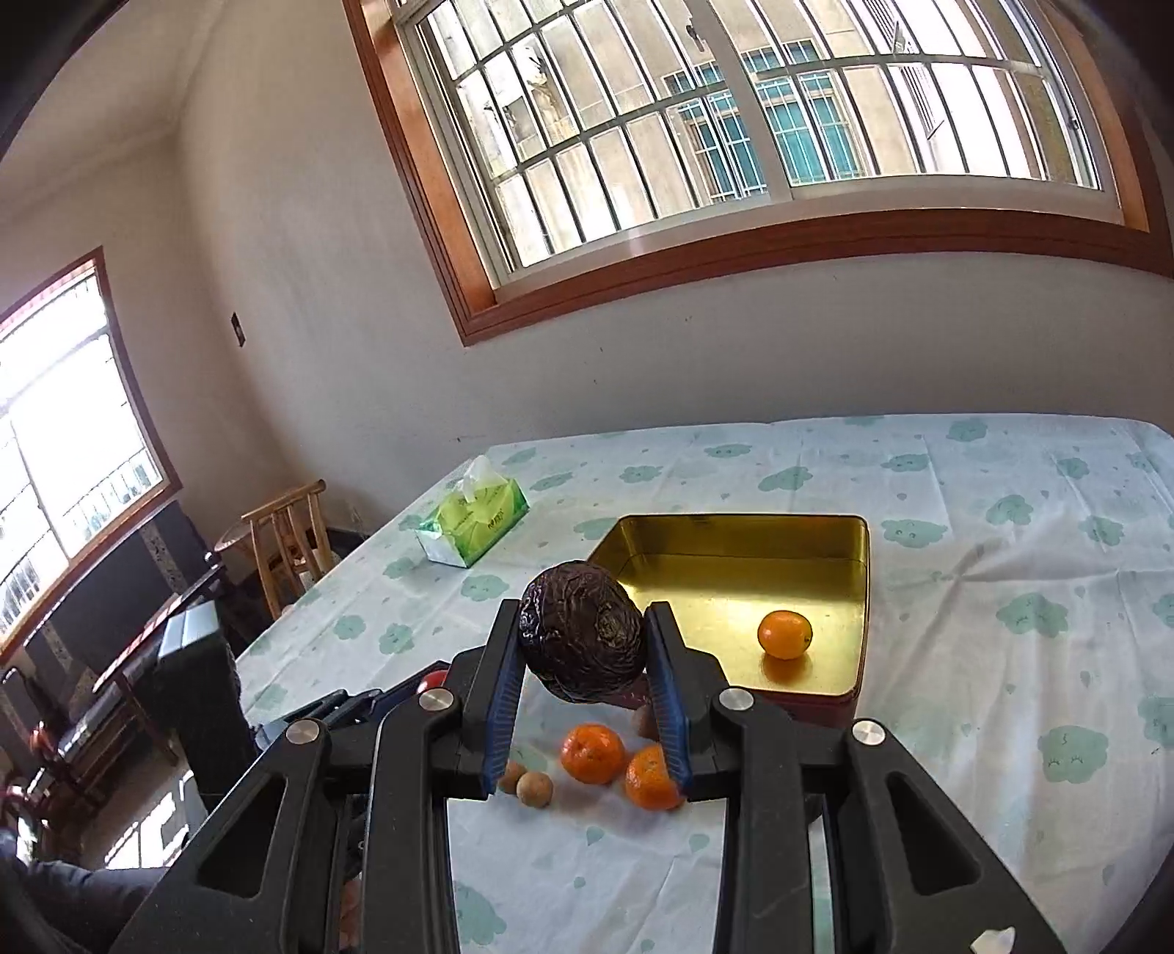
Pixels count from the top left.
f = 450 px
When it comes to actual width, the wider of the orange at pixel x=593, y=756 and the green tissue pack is the green tissue pack.
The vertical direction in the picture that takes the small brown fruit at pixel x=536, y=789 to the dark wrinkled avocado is up.
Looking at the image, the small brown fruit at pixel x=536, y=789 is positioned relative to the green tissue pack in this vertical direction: down.
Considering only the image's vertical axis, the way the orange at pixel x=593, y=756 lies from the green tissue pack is down.
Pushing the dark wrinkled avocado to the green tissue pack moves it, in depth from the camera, farther
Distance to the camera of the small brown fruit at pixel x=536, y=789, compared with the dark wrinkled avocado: farther.
